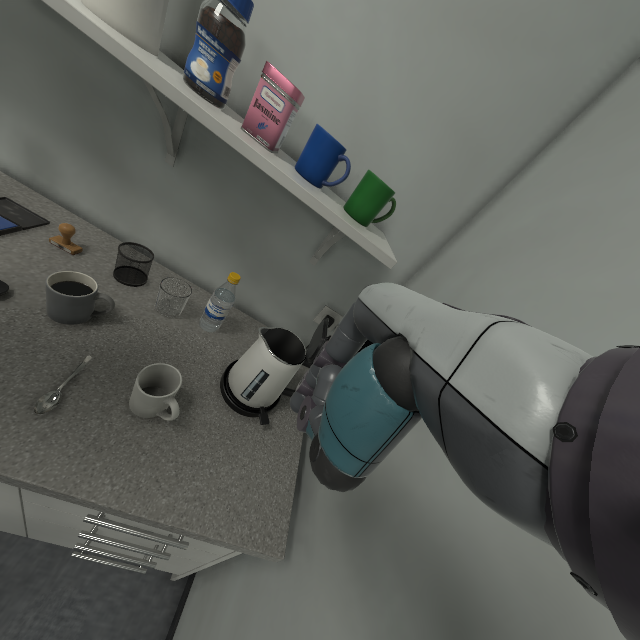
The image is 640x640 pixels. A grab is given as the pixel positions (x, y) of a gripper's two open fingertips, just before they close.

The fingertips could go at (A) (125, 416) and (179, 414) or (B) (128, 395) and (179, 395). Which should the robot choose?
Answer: B

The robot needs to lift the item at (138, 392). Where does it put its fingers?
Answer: [[128, 395], [180, 392]]

